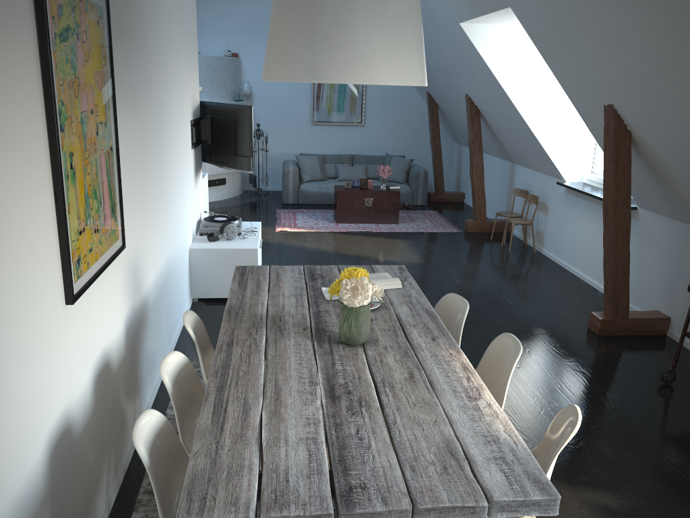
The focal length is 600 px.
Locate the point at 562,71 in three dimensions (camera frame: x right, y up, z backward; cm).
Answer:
(176, 151, -484)

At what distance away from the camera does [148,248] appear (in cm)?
366

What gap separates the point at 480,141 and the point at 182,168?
453 centimetres

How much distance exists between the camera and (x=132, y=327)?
3.25 metres

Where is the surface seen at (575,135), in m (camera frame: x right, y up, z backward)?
(2.57, 1.38, -6.68)

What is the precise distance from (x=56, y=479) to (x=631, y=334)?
4486mm

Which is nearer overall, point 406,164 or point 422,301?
point 422,301

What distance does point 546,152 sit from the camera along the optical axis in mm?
6708

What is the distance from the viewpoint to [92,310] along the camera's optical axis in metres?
2.56

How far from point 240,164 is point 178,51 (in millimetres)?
1251

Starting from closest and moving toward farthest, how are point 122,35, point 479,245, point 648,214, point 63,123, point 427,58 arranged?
point 63,123 → point 122,35 → point 648,214 → point 479,245 → point 427,58

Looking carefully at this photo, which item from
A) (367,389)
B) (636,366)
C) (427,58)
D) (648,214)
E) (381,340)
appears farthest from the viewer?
(427,58)

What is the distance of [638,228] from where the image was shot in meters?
5.46

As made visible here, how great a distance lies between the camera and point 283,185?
9.82m

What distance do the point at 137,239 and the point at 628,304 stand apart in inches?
153

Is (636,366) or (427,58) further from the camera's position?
(427,58)

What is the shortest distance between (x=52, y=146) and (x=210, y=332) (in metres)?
2.90

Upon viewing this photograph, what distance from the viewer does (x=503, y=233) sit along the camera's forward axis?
8.41 m

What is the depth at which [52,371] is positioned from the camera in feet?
6.90

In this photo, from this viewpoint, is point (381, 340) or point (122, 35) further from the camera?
point (122, 35)

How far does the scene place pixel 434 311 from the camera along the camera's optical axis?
3.23m

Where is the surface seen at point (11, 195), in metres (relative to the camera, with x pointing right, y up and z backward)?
(-0.99, 0.19, -1.78)

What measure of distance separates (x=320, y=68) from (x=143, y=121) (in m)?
1.73
